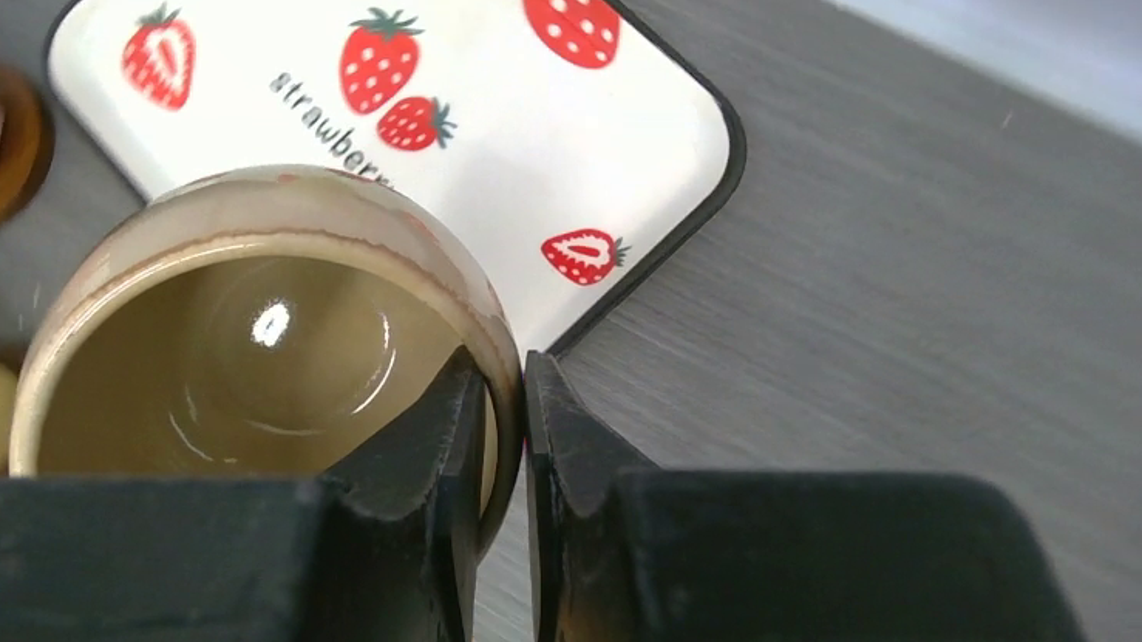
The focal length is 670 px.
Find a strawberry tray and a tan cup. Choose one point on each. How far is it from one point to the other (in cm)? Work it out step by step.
Strawberry tray: pixel (441, 67), depth ≈ 37.8 cm
Tan cup: pixel (263, 317), depth ≈ 16.1 cm
Offset in the image plane ≈ 13.3 cm
Depth offset = 37.8 − 16.1 = 21.7 cm
Straight-line distance = √(offset in the image plane² + depth offset²) = √(13.3² + 21.7²) = 25.5 cm
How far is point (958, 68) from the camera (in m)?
0.349
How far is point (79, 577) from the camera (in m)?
0.030
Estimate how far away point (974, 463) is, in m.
0.320
